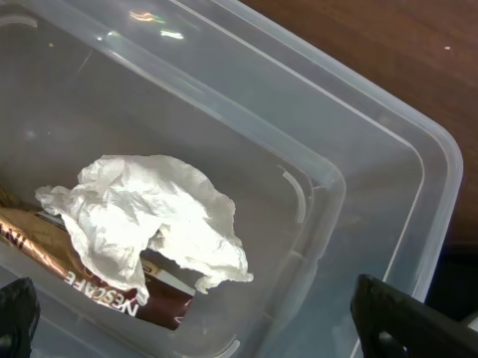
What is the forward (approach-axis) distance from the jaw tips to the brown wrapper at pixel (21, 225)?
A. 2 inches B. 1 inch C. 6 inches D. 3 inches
D

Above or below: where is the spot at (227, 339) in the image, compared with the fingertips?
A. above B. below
B

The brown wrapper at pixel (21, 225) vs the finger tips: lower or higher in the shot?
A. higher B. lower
A

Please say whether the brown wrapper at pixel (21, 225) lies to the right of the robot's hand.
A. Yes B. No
B

